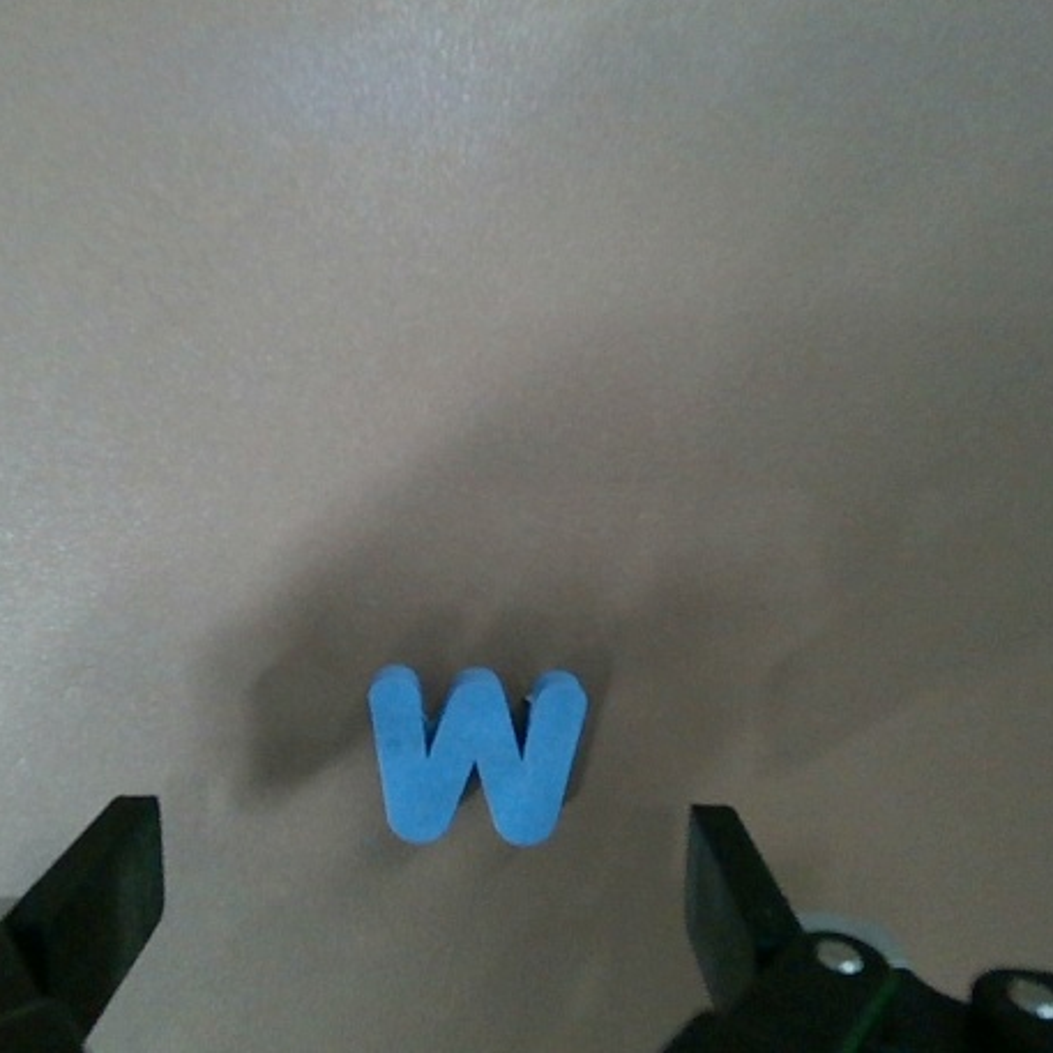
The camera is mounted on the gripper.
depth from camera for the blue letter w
Roughly 15.8 centimetres from the viewpoint.
